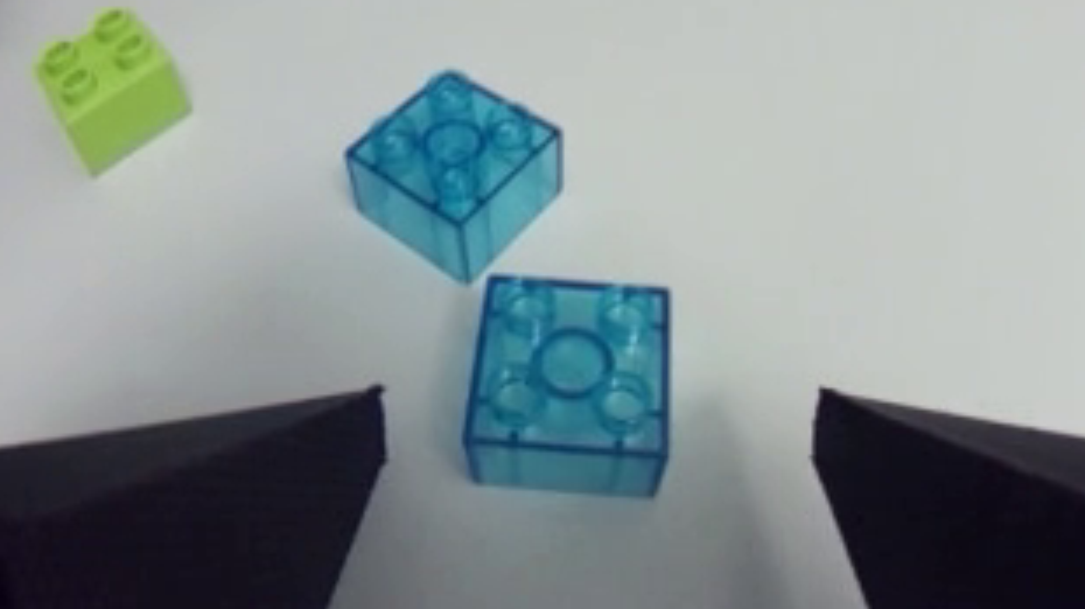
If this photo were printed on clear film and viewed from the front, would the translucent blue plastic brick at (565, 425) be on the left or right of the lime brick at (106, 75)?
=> Right.
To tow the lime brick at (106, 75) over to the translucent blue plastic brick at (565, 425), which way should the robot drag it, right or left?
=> Right.
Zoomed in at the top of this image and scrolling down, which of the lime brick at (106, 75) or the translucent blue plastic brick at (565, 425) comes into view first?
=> The lime brick.
